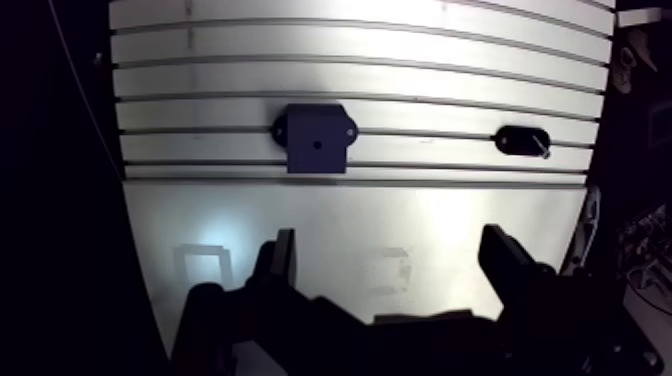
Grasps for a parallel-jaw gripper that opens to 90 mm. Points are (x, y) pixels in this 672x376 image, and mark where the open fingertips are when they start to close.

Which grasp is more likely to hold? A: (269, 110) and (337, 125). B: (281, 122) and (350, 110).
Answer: B

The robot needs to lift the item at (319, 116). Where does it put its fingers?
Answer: [[281, 137], [350, 137]]

